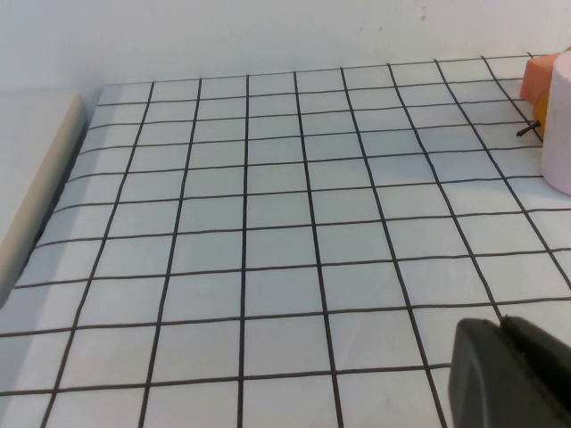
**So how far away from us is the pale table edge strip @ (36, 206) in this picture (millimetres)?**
424 mm

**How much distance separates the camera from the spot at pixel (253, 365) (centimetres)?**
30 cm

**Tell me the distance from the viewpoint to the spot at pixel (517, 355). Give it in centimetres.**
9 cm

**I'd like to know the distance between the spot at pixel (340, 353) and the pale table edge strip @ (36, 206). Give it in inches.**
11 in

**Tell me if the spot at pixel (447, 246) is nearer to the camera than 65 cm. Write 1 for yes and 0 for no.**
1

